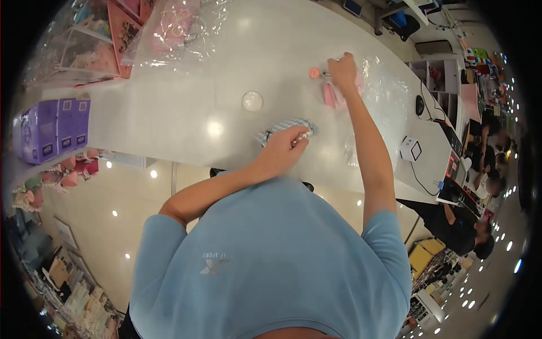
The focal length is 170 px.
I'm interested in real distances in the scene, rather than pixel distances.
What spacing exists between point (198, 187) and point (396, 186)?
0.787 m

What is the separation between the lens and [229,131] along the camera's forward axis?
495 millimetres

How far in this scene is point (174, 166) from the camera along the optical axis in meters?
1.330

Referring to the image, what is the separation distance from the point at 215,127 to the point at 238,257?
389 mm

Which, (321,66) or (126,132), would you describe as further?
(321,66)

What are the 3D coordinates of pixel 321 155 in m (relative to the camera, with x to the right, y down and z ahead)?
(0.195, -0.075, 0.602)

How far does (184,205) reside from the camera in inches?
12.92

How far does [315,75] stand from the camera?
46.3 centimetres

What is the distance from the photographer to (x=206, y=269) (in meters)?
0.183

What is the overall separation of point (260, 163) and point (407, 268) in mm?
332

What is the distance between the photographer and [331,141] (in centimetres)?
57.3

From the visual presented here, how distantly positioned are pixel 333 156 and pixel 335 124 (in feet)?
0.392

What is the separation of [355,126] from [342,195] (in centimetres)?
106.4

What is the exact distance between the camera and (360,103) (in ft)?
1.138

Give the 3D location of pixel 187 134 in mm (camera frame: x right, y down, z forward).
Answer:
(-236, -124, 465)

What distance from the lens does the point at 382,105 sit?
56.6 centimetres

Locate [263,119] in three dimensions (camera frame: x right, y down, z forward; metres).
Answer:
(-0.010, -0.169, 0.503)

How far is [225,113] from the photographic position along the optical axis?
477 mm

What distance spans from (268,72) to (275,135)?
0.880ft
